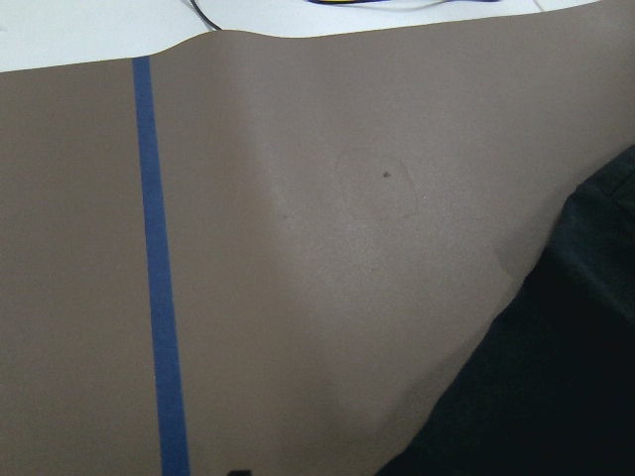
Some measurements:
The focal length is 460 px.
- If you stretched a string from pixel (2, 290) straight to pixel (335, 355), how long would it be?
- around 15.0 cm
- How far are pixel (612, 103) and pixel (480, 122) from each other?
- around 9.0 cm
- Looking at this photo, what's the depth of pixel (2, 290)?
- around 20.4 cm
